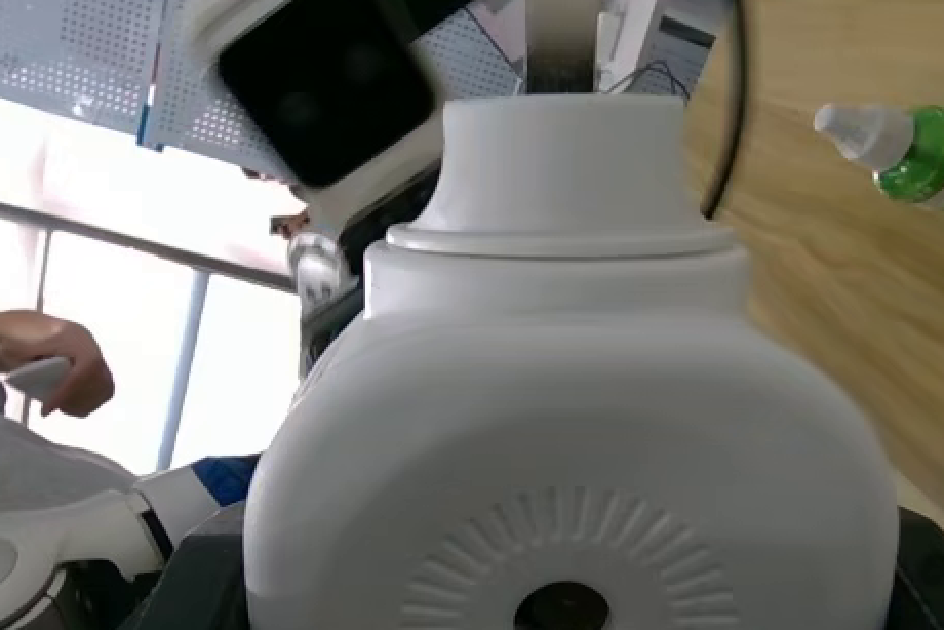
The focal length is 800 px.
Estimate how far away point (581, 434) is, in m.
0.065
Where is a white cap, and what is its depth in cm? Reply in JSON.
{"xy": [873, 134], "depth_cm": 36.9}
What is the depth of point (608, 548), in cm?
6.9
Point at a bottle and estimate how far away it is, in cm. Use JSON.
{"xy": [928, 154], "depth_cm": 37.6}
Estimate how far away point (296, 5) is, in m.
0.169
